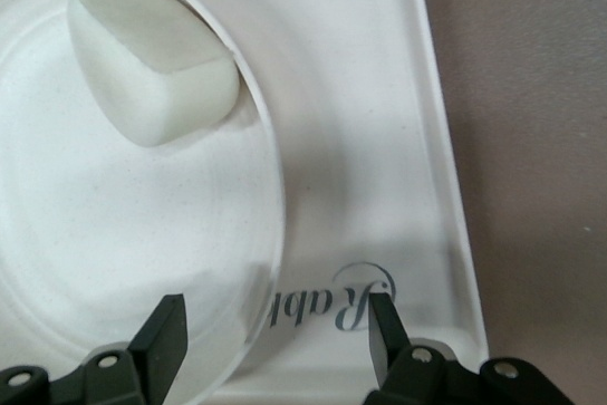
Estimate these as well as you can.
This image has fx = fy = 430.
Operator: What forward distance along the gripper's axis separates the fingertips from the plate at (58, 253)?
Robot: 5.5 centimeters
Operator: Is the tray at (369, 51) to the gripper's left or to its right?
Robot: right
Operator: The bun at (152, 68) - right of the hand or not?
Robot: no
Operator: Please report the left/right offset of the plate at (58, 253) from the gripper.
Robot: left 11.3 centimeters
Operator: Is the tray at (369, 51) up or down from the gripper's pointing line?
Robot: up
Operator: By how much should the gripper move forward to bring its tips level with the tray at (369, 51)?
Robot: 0.6 centimeters
